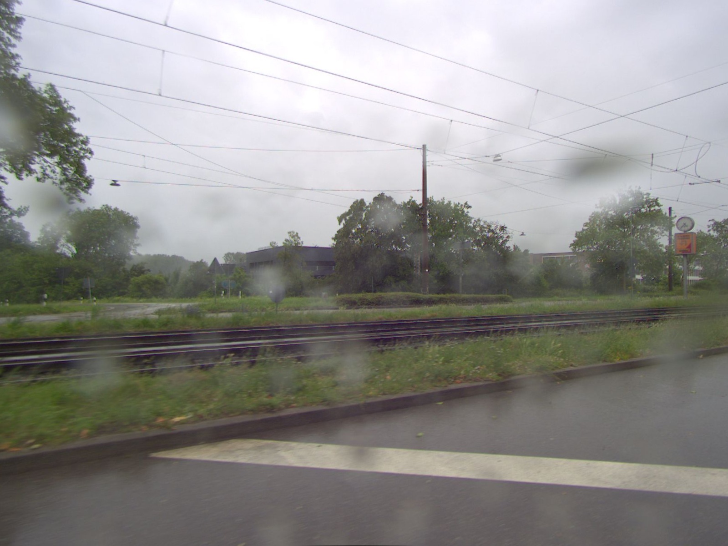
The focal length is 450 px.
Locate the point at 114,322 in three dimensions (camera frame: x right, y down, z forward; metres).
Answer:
(-6.31, 1.22, 11.29)

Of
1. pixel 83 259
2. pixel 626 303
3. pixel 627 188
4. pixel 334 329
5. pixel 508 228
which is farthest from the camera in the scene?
pixel 83 259

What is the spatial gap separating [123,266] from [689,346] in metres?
82.1

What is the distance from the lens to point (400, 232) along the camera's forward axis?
50340 millimetres

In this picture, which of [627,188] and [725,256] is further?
[725,256]

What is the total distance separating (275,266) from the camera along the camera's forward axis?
60268mm

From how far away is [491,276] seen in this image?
50915 millimetres

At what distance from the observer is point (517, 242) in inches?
2175

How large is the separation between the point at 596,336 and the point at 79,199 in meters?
27.7

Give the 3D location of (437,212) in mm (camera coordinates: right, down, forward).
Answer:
(9050, -7157, 55096)

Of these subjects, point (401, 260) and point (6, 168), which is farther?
point (401, 260)

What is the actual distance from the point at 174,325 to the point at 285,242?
47.1m

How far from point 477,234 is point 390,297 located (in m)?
26.2

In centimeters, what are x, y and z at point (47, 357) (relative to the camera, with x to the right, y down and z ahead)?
(-513, 132, 719)

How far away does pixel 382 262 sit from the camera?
5167 centimetres

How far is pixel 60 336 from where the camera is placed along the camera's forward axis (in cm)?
967

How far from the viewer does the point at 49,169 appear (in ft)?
82.9

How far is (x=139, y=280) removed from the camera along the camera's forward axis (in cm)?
6830

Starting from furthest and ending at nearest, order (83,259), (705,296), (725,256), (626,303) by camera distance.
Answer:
1. (83,259)
2. (725,256)
3. (705,296)
4. (626,303)

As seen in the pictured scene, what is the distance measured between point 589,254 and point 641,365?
2206 inches

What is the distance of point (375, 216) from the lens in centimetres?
4929

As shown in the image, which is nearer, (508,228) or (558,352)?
(558,352)

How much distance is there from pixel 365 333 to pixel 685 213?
27.6 metres
